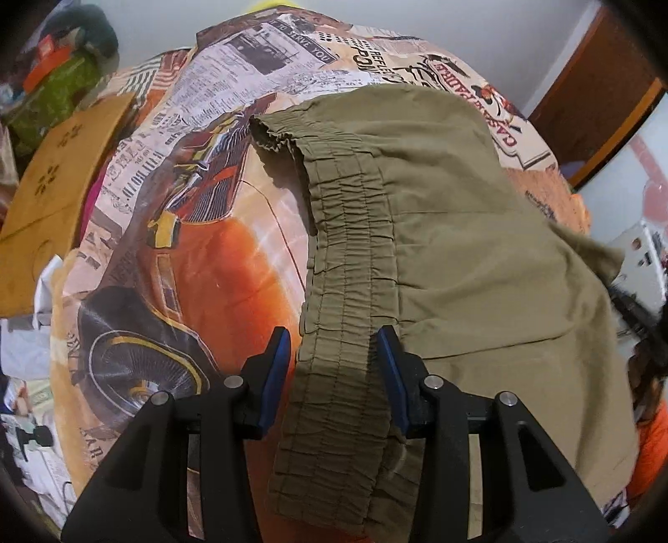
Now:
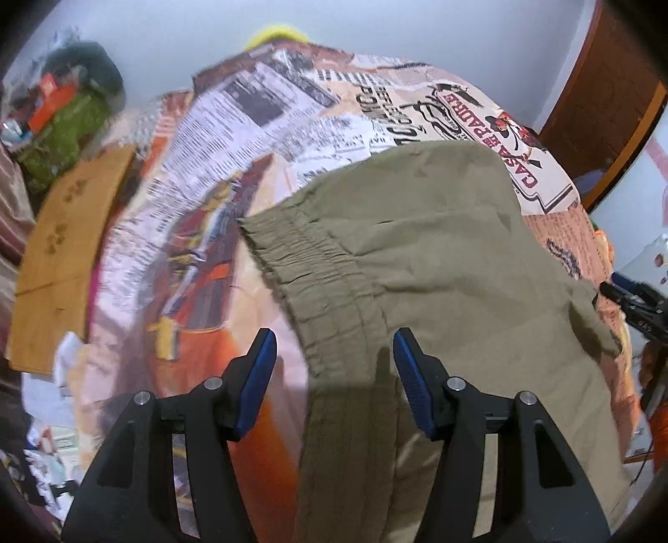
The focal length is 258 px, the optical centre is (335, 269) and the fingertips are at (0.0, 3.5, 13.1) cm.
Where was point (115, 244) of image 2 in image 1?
[122, 152]
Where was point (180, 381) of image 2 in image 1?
[178, 268]
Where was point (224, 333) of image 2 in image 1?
[228, 222]
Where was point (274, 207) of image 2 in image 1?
[282, 110]
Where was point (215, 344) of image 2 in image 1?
[218, 232]
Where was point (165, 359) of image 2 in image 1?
[163, 248]
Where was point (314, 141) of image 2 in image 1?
[317, 82]
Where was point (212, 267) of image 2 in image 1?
[217, 172]
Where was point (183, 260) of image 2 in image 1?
[188, 168]
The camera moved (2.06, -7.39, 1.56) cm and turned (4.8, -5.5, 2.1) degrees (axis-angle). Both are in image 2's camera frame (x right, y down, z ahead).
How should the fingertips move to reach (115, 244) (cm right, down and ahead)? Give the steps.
Same point in image 1: (122, 152)
Lens distortion: too large to triangulate
Depth by eye ≈ 19.7 cm
Right of the camera ≈ -23.3 cm
Down from the camera ≈ -2.6 cm
From the fingertips = (right, down, depth) - fingertips = (-23.3, -2.6, 19.7) - (0.0, 3.5, 13.1) = (-23.3, -6.1, 6.6) cm
Would the fingertips close on that exact spot? no
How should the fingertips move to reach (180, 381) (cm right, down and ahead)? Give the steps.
Same point in image 1: (178, 268)
Lens distortion: too large to triangulate
Depth by eye ≈ 17.0 cm
Right of the camera ≈ -12.8 cm
Down from the camera ≈ 9.3 cm
From the fingertips = (right, down, depth) - fingertips = (-12.8, 9.3, 17.0) - (0.0, 3.5, 13.1) = (-12.8, 5.8, 3.9) cm
Would the fingertips close on that exact spot? no
